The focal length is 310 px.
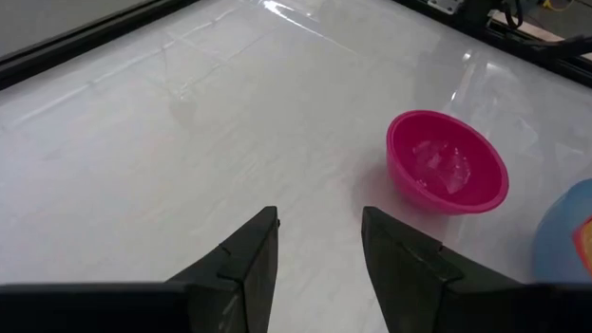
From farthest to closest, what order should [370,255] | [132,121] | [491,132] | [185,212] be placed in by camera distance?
[491,132] → [132,121] → [185,212] → [370,255]

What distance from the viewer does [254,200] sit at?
11.04 inches

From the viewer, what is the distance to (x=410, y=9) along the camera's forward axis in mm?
586

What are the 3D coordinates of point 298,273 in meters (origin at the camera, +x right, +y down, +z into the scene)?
(0.002, 0.087, 0.248)

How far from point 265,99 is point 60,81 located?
8.55 inches

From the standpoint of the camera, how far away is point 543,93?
49.1 cm

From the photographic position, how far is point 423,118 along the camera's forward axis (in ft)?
1.030

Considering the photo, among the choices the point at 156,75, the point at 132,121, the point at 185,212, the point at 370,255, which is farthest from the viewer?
the point at 156,75

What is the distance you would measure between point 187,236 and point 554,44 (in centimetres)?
66.6

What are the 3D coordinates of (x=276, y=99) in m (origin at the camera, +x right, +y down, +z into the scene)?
(-0.023, -0.080, 0.367)

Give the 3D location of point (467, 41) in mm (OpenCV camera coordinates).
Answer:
(309, -227, 552)

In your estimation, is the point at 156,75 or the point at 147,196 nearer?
the point at 147,196

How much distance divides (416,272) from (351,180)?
24.8 centimetres

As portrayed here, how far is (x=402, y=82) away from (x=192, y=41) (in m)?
0.292

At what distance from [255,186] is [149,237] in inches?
3.87

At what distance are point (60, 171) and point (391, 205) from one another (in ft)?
0.996

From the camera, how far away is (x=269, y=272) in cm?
8.6

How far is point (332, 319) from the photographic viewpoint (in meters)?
0.232

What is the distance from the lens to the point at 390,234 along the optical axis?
8.2cm

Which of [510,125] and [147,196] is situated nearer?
[147,196]

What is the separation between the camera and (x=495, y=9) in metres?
0.530

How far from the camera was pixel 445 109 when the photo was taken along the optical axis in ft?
1.366

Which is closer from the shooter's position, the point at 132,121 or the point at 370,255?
the point at 370,255
